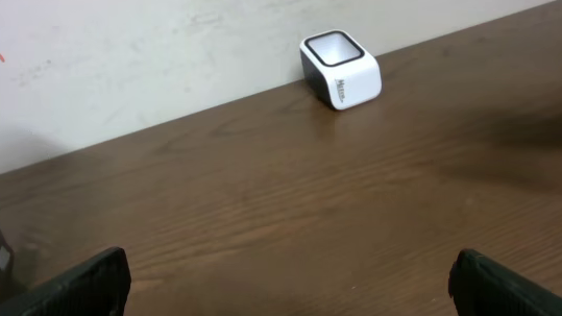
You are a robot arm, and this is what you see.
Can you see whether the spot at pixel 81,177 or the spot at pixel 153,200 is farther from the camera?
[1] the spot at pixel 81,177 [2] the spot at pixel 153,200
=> [1]
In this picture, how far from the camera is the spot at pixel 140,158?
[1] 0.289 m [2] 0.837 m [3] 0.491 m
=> [3]
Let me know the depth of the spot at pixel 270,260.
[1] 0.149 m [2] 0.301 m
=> [2]
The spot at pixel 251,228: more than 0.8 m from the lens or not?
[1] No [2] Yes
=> [1]
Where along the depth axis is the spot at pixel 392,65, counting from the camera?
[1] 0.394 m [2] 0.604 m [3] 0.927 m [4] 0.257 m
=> [2]
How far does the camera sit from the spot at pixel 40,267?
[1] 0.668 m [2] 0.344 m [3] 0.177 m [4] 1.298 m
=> [2]
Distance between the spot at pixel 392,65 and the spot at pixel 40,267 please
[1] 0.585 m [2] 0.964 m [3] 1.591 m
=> [1]
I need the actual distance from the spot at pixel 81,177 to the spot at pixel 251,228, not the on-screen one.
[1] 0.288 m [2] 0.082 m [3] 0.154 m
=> [1]
